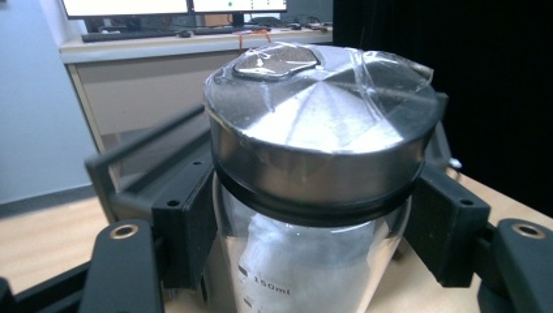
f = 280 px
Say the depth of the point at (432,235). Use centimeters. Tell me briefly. Looking through the camera, the point at (432,235) is about 8.2 centimeters away.
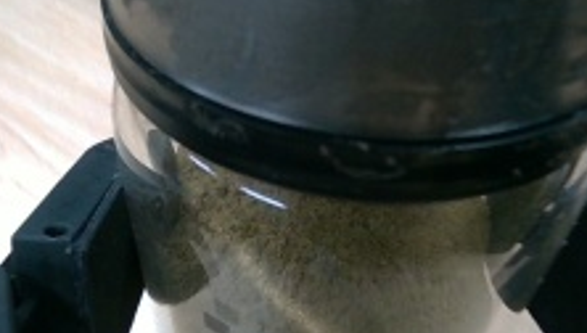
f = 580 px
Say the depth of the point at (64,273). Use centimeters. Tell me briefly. Looking through the camera, the point at (64,273) is about 7.1 centimeters away.
